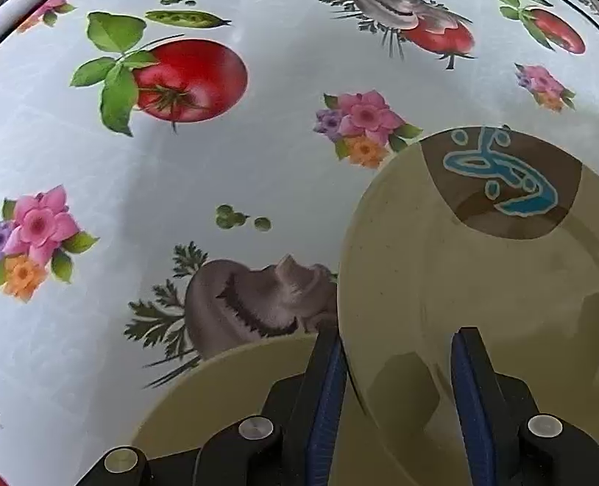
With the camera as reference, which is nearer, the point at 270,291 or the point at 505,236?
the point at 505,236

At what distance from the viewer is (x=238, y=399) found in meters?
0.143

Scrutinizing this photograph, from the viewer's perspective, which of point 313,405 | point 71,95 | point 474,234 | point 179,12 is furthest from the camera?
point 179,12

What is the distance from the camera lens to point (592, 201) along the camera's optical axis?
0.523 ft

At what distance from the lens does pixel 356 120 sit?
244 millimetres

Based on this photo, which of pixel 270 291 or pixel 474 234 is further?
pixel 270 291

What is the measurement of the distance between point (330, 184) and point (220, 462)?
167 millimetres

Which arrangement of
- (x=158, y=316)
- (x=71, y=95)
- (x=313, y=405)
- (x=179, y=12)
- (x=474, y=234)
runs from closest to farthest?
(x=313, y=405) < (x=474, y=234) < (x=158, y=316) < (x=71, y=95) < (x=179, y=12)

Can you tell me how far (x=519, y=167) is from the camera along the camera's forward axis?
0.523 feet

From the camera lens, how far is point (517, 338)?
0.142m

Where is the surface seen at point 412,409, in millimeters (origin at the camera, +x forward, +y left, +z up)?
(118, -30, -47)

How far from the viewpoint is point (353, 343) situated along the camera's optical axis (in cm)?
11.8

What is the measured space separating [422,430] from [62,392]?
0.458ft

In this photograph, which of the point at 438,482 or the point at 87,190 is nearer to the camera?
the point at 438,482

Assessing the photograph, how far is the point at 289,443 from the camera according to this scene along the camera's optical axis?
8.0 centimetres

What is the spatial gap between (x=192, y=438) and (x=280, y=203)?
0.116 m

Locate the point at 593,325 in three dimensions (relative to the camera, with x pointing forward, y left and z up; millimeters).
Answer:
(145, -111, -33)

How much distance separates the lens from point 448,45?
11.59 inches

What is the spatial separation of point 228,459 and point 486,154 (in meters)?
0.138

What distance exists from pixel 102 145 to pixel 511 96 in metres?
0.264

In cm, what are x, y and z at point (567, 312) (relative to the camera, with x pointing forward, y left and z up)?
(14.7, -9.9, -2.8)

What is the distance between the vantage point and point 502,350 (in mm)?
140

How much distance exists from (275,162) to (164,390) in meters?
0.119
